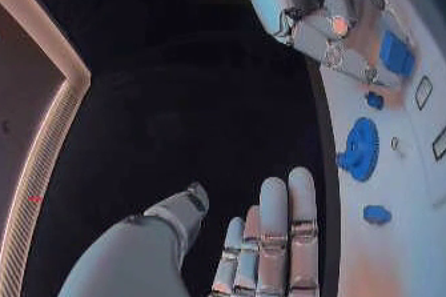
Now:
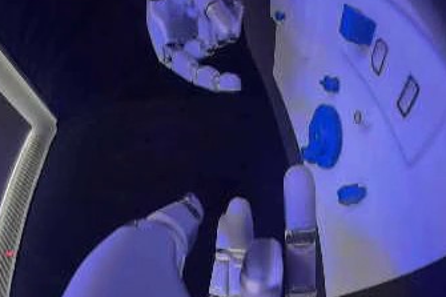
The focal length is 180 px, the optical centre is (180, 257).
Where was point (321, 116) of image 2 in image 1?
[361, 128]
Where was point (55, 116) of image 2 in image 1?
[89, 70]
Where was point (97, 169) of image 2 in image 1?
[130, 129]
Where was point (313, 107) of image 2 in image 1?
[355, 116]
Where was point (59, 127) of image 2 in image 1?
[93, 81]
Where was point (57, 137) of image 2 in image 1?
[91, 91]
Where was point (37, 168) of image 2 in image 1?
[69, 119]
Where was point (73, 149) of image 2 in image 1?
[107, 105]
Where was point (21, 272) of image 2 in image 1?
[45, 218]
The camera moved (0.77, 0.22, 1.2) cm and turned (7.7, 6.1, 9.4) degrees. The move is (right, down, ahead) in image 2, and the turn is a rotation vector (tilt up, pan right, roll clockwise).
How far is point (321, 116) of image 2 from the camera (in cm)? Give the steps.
In image 1: (361, 128)
Lens distortion: too large to triangulate
Depth by eye ≈ 14.6 cm
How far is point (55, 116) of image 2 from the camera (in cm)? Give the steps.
In image 1: (89, 70)
Lens distortion: too large to triangulate
Depth by eye ≈ 151.5 cm
